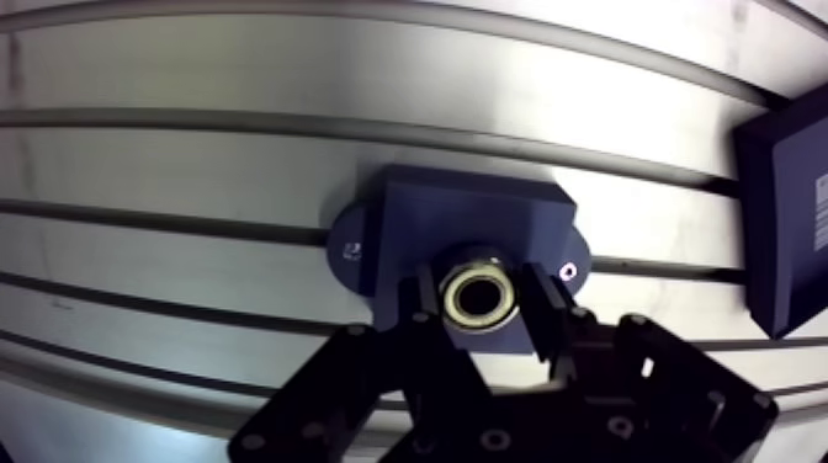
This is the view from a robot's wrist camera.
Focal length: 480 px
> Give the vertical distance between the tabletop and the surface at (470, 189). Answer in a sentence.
Its height is 0.021 m.
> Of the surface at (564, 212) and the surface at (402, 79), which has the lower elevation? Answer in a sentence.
The surface at (402, 79) is lower.
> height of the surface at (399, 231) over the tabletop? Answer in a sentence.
It's 0.025 m up.
